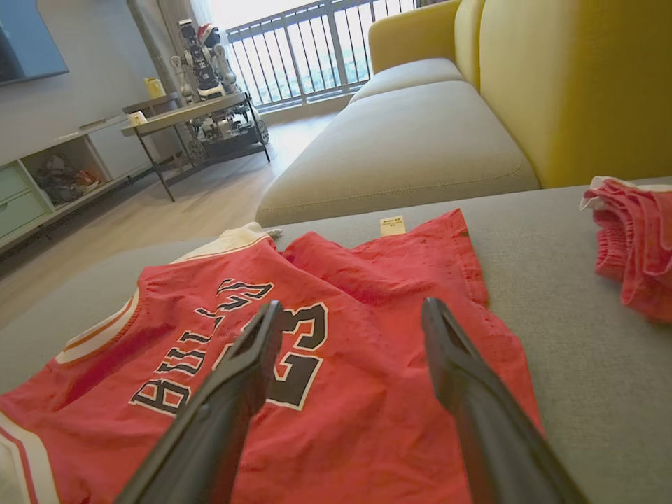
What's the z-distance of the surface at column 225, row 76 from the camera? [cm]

approximately 276.1 centimeters

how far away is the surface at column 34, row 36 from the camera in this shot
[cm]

approximately 220.5 centimeters

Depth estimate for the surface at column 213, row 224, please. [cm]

approximately 170.2 centimeters

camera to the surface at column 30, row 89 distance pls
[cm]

approximately 223.1 centimeters

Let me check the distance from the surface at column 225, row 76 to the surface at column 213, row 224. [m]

approximately 1.660 meters

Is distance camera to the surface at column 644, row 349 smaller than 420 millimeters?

yes

